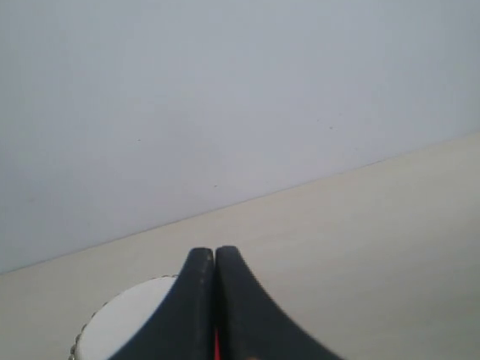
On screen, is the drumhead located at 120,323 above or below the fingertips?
below
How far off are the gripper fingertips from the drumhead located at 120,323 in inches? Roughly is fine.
9 in
